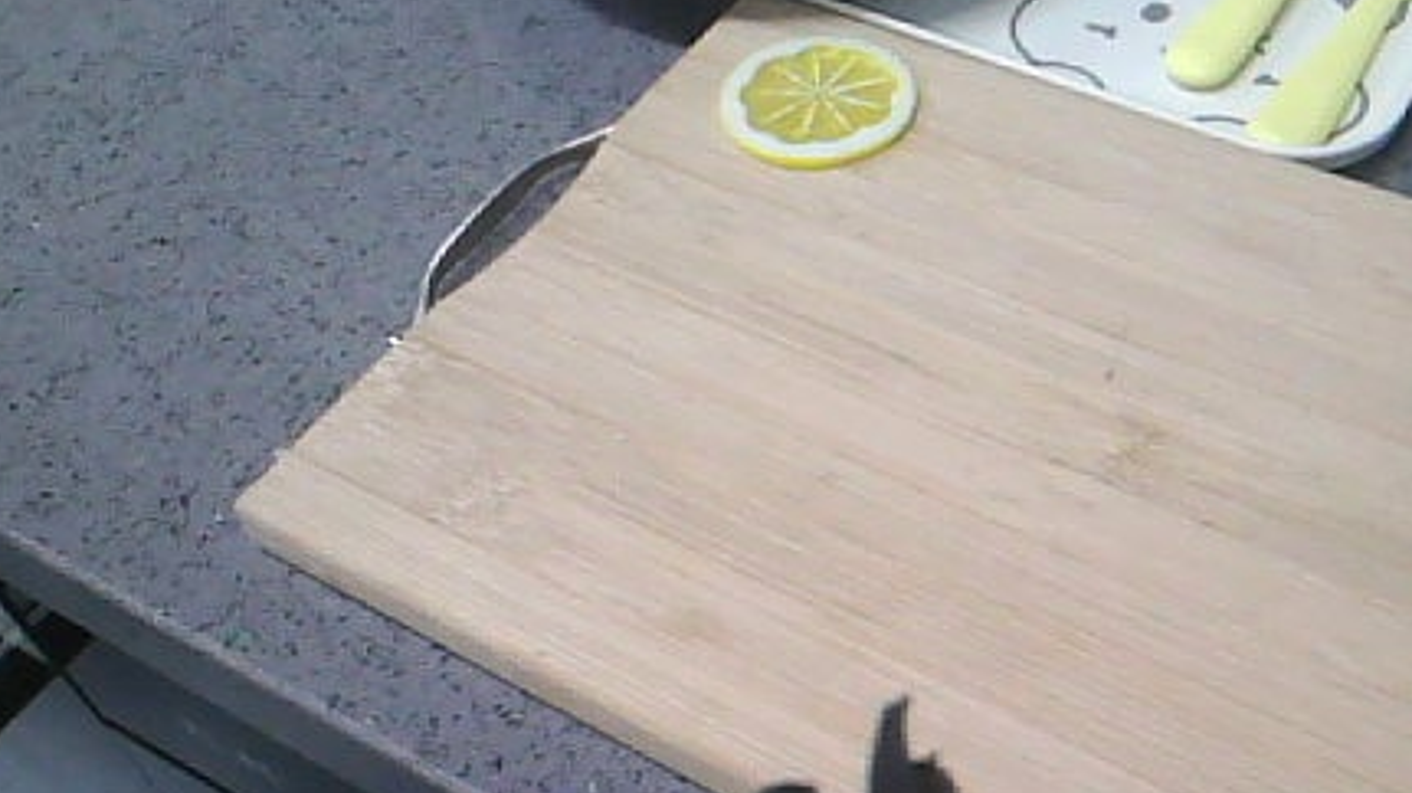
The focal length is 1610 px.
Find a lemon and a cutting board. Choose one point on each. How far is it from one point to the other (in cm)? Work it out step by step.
Lemon: pixel (807, 103), depth ≈ 47.4 cm
Cutting board: pixel (1308, 539), depth ≈ 37.3 cm
Gap in the image plane ≈ 17.0 cm
Depth gap = 47.4 - 37.3 = 10.1 cm
Straight-line distance = sqrt(gap in the image plane^2 + depth gap^2) = sqrt(17.0^2 + 10.1^2) = 19.8 cm
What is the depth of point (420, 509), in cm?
39.3
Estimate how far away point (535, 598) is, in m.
0.376
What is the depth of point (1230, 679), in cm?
35.2
